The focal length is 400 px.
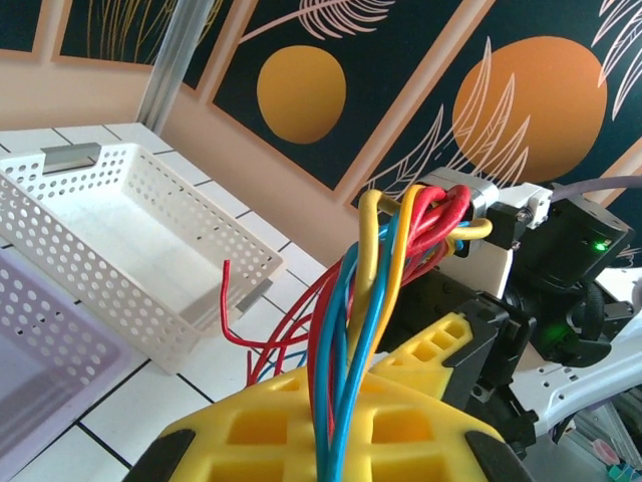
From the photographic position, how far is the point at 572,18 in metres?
0.586

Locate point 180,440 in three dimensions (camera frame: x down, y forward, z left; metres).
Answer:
(0.031, 0.062, 0.022)

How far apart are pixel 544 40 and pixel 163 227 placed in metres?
0.647

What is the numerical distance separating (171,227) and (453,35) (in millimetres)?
542

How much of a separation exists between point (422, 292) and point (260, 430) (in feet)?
0.627

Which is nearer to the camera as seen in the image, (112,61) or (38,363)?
(38,363)

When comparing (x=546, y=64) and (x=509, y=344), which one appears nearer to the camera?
(x=509, y=344)

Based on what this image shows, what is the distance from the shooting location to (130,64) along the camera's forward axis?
0.715m

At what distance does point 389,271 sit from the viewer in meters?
0.072

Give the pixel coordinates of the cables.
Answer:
[346, 302]

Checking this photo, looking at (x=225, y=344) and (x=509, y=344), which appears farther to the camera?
(x=225, y=344)

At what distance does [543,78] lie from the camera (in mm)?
622

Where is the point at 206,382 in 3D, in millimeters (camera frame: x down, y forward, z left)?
(153, 435, 124)

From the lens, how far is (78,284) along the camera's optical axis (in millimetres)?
412

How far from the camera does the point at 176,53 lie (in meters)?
0.767

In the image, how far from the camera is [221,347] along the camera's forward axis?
483 mm

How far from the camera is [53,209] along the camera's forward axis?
19.33 inches

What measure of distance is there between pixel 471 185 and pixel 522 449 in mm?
373
